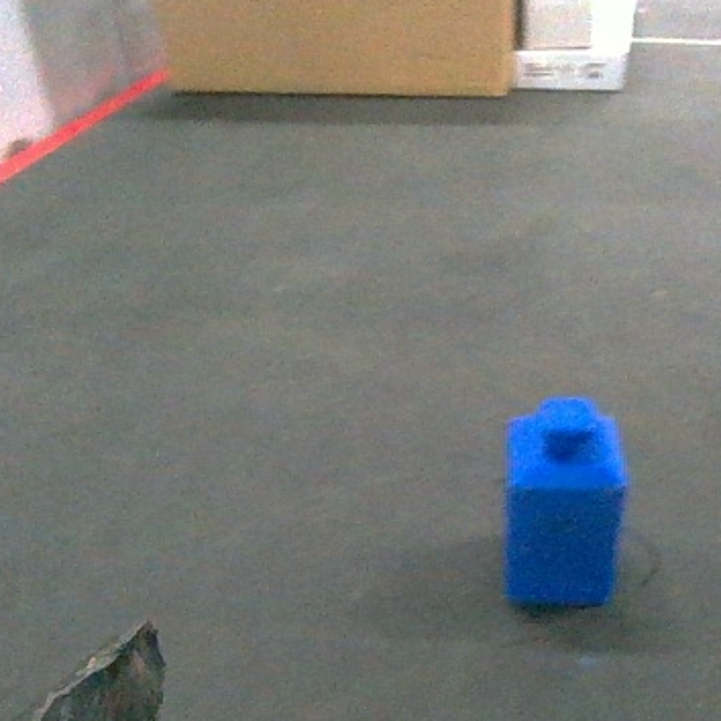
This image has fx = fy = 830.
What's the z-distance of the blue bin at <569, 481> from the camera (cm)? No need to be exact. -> 32 cm
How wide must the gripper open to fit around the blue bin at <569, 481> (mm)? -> 47 mm
